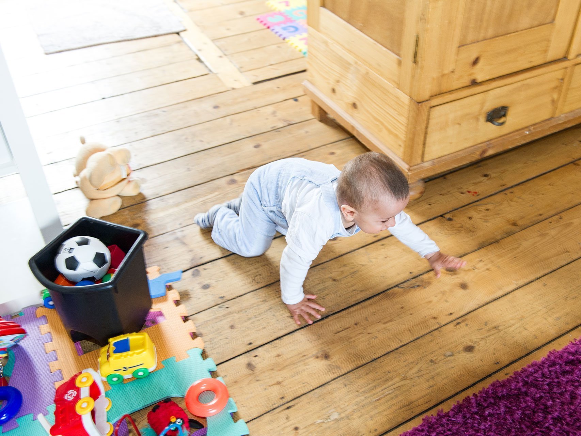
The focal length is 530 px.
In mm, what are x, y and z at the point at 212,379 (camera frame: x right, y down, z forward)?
(-169, 349, 1153)

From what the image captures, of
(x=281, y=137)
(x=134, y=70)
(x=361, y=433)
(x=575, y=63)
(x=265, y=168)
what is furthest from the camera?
(x=134, y=70)

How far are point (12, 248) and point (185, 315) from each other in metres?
0.52

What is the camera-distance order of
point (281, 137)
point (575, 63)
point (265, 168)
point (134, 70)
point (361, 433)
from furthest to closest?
point (134, 70), point (281, 137), point (575, 63), point (265, 168), point (361, 433)

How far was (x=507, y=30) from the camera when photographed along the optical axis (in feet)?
4.68

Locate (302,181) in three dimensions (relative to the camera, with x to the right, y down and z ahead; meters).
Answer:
(0.03, -0.08, 1.24)

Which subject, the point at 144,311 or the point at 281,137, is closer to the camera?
the point at 144,311

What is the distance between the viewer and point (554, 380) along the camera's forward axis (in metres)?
1.15

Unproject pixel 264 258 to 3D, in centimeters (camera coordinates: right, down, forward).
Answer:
(-7, 11, 148)

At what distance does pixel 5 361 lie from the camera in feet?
3.95

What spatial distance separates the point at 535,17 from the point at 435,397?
3.41 feet

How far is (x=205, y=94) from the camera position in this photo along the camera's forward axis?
2178mm

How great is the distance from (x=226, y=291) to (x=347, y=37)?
2.78ft

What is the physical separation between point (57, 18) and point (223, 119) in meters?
1.31

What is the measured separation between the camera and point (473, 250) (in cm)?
148

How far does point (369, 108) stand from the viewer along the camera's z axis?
5.42 ft

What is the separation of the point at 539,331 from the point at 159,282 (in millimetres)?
945

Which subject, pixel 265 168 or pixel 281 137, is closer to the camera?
pixel 265 168

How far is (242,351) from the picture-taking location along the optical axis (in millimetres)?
1241

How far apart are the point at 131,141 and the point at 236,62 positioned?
2.26 ft

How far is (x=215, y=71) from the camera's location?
2.31 metres

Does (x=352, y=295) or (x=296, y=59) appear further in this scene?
(x=296, y=59)

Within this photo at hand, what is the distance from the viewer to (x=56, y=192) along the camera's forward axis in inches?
67.6
